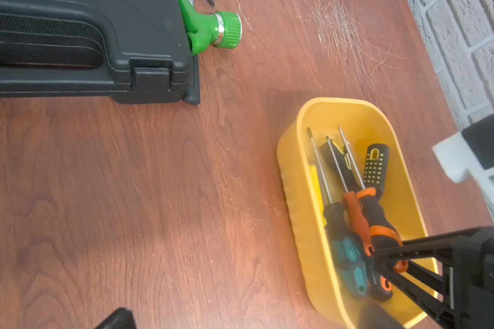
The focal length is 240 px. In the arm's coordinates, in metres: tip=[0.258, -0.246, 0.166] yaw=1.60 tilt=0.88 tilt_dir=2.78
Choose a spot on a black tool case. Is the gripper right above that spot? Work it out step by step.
Black tool case: pixel (33, 25)
Spot straight below the gripper: (181, 284)
Error right in the image ≈ -0.135 m
Error up in the image ≈ 0.181 m
Image right, in the arm's axes = (cos(yaw), sin(yaw)) = (cos(1.60), sin(1.60)) = (-0.029, 1.000)
Image up, in the arm's axes = (-sin(yaw), cos(yaw)) = (-1.000, -0.029)
Move = error right × image right + error up × image up = -0.135 × (-0.029, 1.000) + 0.181 × (-1.000, -0.029) = (-0.177, -0.140) m
Goal = tip + move = (0.258, -0.246) + (-0.177, -0.140) = (0.081, -0.386) m
Length of the move = √((-0.177)² + (-0.140)²) = 0.226 m
Lined up (within 0.02 m)? 0.226 ≥ 0.02, so no
